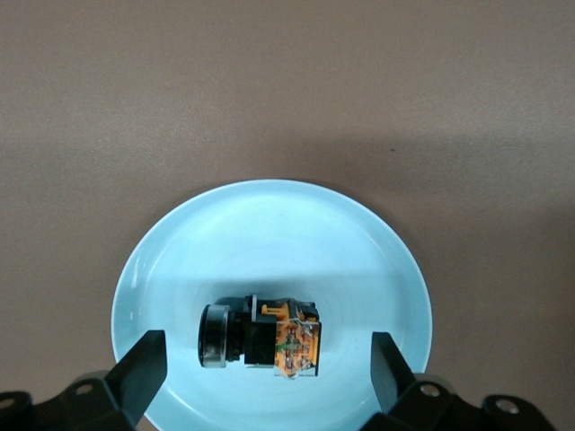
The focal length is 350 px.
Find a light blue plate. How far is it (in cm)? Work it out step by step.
Pixel: (270, 238)
Edges: (113, 305), (429, 305)
Size in pixels = 429 - 113 = 316 px
Actual size ≈ 18.0 cm
Depth = focal length · actual size / size in pixels = 350 · 18.0 / 316 = 19.9 cm
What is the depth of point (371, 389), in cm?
22.2
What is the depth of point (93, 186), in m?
0.204
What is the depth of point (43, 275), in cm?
21.4
